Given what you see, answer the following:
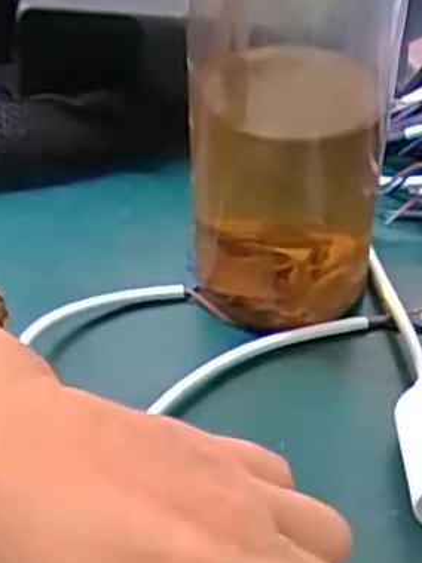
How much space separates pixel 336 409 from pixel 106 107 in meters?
0.183

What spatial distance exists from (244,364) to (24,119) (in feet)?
0.542

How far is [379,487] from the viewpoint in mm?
303

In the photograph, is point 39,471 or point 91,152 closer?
point 39,471

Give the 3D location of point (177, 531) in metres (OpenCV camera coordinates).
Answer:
(-0.007, 0.056, 0.198)

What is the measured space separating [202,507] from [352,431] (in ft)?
0.414

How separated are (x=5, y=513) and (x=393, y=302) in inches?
8.10

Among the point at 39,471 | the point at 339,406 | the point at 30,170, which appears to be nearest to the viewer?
the point at 39,471

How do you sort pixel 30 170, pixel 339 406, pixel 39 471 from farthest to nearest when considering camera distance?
pixel 30 170 > pixel 339 406 > pixel 39 471

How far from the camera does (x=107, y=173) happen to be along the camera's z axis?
42.9 centimetres

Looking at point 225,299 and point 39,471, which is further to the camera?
point 225,299

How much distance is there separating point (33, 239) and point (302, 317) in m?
0.141

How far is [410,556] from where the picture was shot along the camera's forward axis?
0.930 ft

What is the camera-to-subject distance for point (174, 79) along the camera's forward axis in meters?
0.420

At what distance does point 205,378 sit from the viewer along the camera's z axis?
0.331m

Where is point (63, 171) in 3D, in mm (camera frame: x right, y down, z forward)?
(-69, -51, 427)

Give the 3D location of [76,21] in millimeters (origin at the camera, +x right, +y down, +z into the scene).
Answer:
(-61, -118, 414)

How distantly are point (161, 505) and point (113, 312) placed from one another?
0.168 meters

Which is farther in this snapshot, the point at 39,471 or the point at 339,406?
the point at 339,406

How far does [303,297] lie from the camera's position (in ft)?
1.130

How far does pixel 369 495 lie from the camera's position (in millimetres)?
301

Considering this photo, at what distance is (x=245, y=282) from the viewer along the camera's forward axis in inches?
13.65

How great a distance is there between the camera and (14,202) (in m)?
0.417
